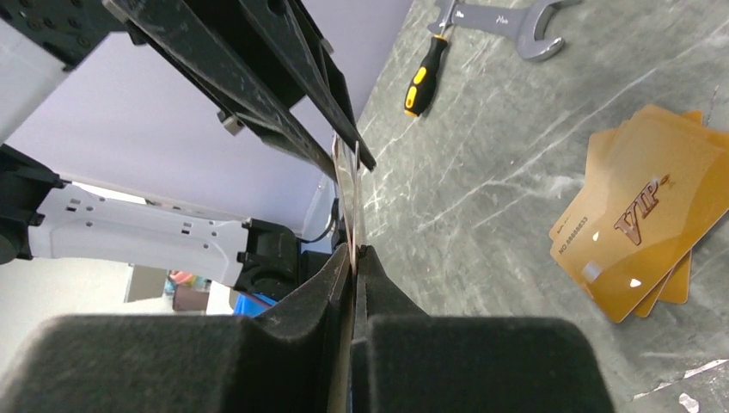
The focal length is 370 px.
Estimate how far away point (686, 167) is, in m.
0.161
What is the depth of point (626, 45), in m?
0.203
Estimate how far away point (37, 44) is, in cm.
22.7
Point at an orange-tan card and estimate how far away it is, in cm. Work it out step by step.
Location: (644, 215)
Edge pixels: (603, 168), (689, 248)
Apparent size = sqrt((689 - 603)^2 + (248 - 168)^2) = 117 px
Physical size: about 5.6 cm
Distance = focal length * physical size / apparent size = 370 * 5.6 / 117 = 17.7 cm
